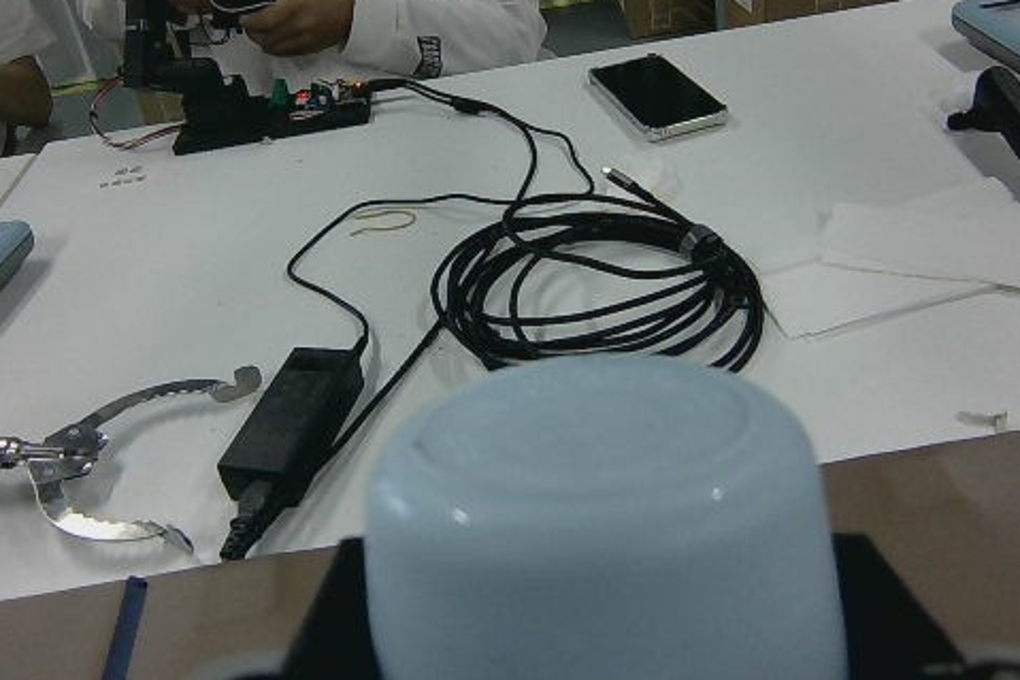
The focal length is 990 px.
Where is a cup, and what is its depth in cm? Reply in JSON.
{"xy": [597, 544], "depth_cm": 10.4}
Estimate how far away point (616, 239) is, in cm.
74.7
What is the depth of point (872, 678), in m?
0.129
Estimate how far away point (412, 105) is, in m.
1.014
